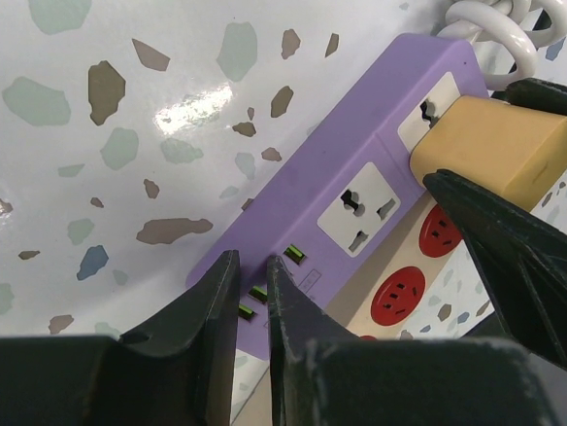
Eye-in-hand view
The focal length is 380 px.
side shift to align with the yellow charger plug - 0.093 m right.
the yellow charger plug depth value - 0.133 m.
